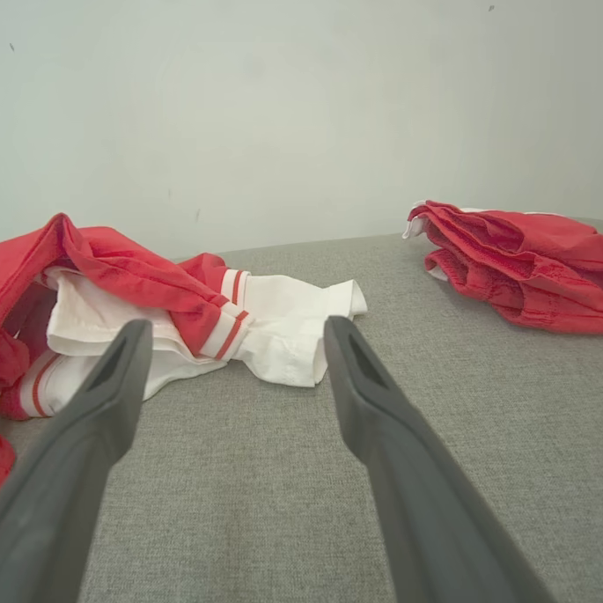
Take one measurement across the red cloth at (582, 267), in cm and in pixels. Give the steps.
Real size ≈ 6.5 cm
Opposite edges: (571, 332), (590, 226)
Size in the image = √((590 − 571)² + (332 − 226)²) = 108 px
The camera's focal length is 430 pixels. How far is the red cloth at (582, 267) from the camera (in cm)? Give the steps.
Depth = focal length × real size / size in the image = 430 × 6.5 / 108 = 25.9 cm
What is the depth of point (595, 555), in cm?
16.2
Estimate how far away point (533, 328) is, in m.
0.274
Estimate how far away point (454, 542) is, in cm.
6.1
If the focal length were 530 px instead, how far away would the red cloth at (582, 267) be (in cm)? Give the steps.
Depth = focal length × real size / size in the image = 530 × 6.5 / 108 = 31.9 cm
